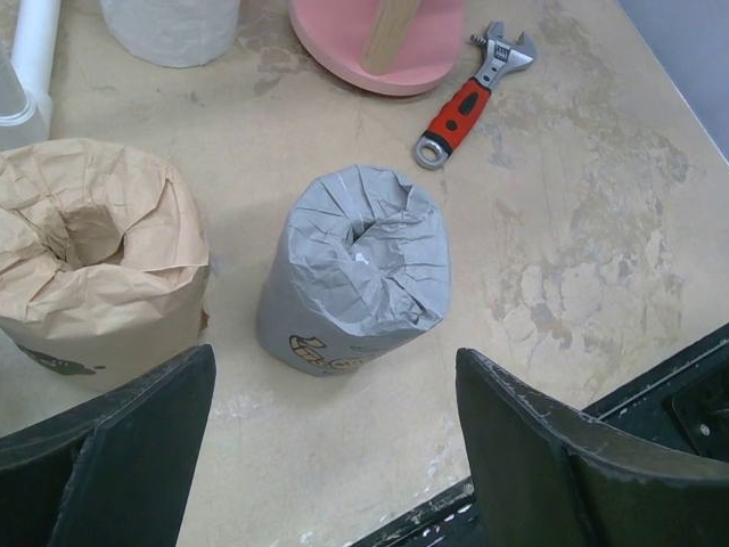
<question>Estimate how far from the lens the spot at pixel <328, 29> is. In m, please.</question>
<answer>0.455</answer>
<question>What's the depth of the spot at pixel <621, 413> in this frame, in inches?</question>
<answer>17.2</answer>
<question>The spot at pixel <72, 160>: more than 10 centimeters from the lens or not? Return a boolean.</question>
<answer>true</answer>
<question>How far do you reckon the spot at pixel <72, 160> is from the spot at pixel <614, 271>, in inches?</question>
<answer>18.9</answer>
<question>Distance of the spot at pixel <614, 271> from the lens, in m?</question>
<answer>0.501</answer>
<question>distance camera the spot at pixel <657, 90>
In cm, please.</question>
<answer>65.5</answer>
